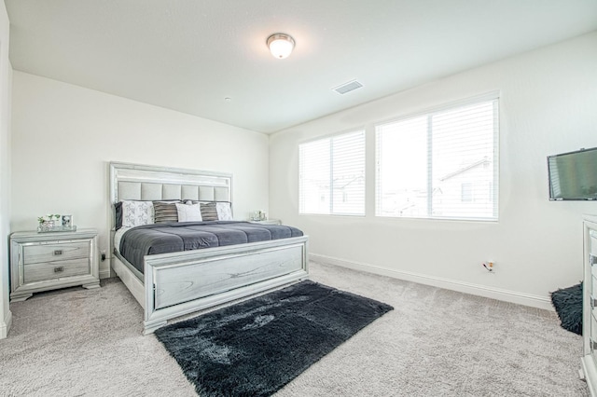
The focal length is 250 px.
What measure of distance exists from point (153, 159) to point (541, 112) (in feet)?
16.4

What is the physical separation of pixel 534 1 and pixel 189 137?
454cm

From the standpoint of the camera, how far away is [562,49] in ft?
8.02

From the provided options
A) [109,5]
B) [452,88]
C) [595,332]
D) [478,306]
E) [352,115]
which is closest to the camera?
[595,332]

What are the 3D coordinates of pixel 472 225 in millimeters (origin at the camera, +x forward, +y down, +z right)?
(2932, 307, 2008)

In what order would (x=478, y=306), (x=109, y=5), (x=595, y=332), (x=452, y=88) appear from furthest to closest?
(x=452, y=88) > (x=478, y=306) > (x=109, y=5) > (x=595, y=332)

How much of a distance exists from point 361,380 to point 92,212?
3.92m

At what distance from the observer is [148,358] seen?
1693mm

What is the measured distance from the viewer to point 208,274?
2404 mm

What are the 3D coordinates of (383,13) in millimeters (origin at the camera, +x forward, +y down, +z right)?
(2105, -1535, 707)

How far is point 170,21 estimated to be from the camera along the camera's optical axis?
2205mm

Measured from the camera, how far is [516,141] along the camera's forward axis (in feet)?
8.73

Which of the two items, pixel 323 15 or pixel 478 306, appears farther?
pixel 478 306

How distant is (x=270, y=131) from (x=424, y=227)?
367 centimetres

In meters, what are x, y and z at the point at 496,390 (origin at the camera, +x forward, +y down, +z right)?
(1.43, 1.08, 1.12)

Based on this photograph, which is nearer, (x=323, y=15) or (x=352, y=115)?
(x=323, y=15)

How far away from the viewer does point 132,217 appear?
3539mm

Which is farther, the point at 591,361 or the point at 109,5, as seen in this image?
the point at 109,5

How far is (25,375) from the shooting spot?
1527mm

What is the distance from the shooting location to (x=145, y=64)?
9.43ft

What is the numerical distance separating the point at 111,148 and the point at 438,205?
461cm

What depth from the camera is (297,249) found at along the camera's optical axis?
3.28 m

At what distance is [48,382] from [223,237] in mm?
1463
